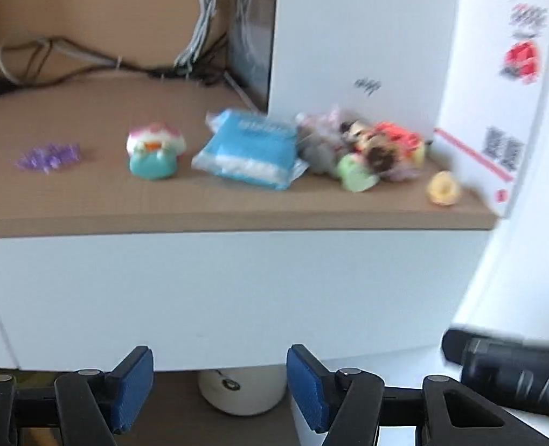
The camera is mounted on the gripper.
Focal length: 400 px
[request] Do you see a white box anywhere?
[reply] Yes.
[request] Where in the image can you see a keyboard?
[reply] No keyboard visible.
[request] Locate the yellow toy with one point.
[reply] (443, 187)
